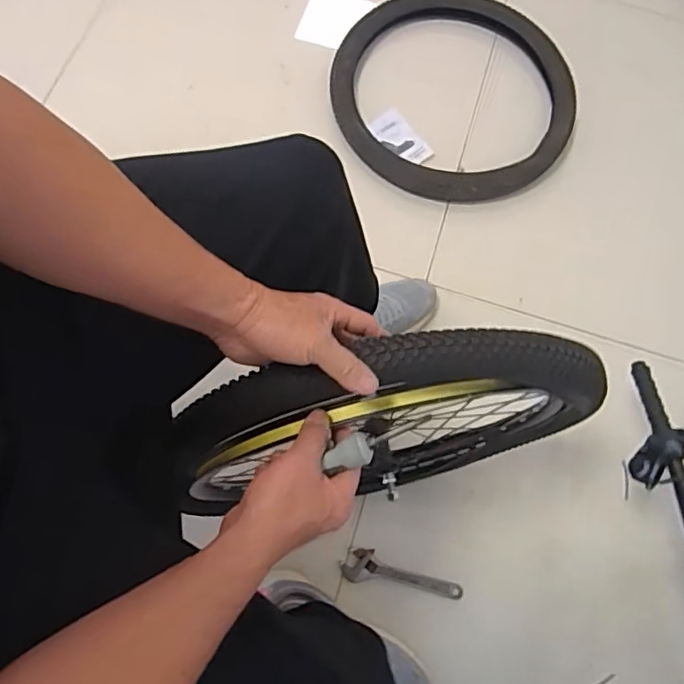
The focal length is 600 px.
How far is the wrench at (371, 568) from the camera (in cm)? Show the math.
Edges: (339, 568), (463, 589)
Physical size across the view: about 19.3 cm
Size in pixels = sqrt((463 - 339)^2 + (589 - 568)^2) = 126 px
Depth = focal length * physical size / size in pixels = 600 * 19.3 / 126 = 91.9 cm
